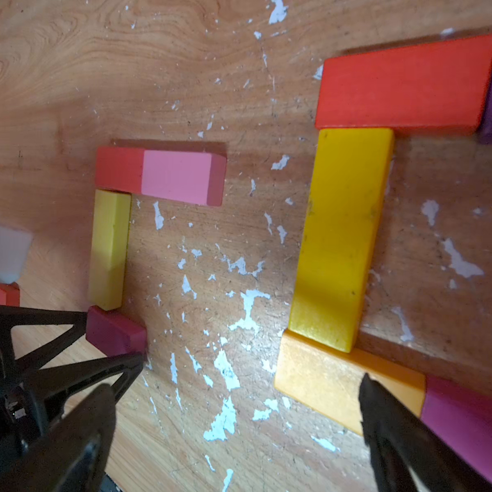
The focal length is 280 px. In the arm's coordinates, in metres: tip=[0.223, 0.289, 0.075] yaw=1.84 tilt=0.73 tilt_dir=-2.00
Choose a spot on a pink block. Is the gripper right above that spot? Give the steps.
Pink block: at (178, 177)
Where the gripper would land: (294, 350)
Error right in the image ≈ -0.076 m
Error up in the image ≈ 0.085 m
Image right, in the arm's axes = (cos(yaw), sin(yaw)) = (cos(1.84), sin(1.84)) = (-0.266, 0.964)
Image up, in the arm's axes = (-sin(yaw), cos(yaw)) = (-0.964, -0.266)
Move = error right × image right + error up × image up = -0.076 × (-0.266, 0.964) + 0.085 × (-0.964, -0.266) = (-0.062, -0.096) m
New position = tip + move = (0.223, 0.289) + (-0.062, -0.096) = (0.161, 0.193) m
Distance to move = √((-0.062)² + (-0.096)²) = 0.114 m
Lined up (within 0.02 m)? 0.114 ≥ 0.02, so no
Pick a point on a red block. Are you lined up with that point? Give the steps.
Red block: at (119, 174)
Where the gripper would land: (294, 350)
Error right in the image ≈ -0.137 m
Error up in the image ≈ 0.093 m
Image right, in the arm's axes = (cos(yaw), sin(yaw)) = (cos(1.84), sin(1.84)) = (-0.266, 0.964)
Image up, in the arm's axes = (-sin(yaw), cos(yaw)) = (-0.964, -0.266)
Move = error right × image right + error up × image up = -0.137 × (-0.266, 0.964) + 0.093 × (-0.964, -0.266) = (-0.053, -0.157) m
New position = tip + move = (0.223, 0.289) + (-0.053, -0.157) = (0.170, 0.132) m
Distance to move = √((-0.053)² + (-0.157)²) = 0.166 m
Lined up (within 0.02 m)? 0.166 ≥ 0.02, so no
